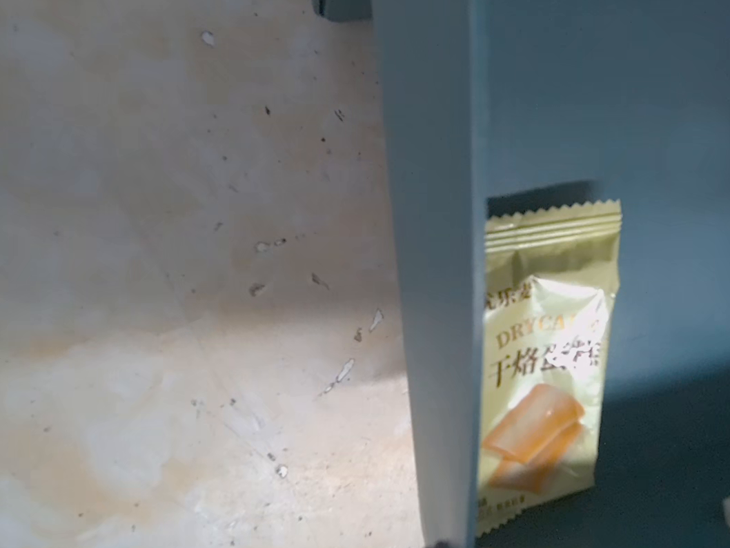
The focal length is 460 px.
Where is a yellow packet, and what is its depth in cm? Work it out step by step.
Position in the image: (549, 250)
Endpoints: (545, 501), (553, 208)
Apparent size = √((553 − 545)² + (501 − 208)²) = 293 px
Physical size ≈ 7.0 cm
Distance from the camera = focal length × physical size ÷ apparent size = 460 × 7.0 ÷ 293 = 11.0 cm
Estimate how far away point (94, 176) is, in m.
0.147
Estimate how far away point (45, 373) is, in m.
0.150
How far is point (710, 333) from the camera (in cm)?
13.6
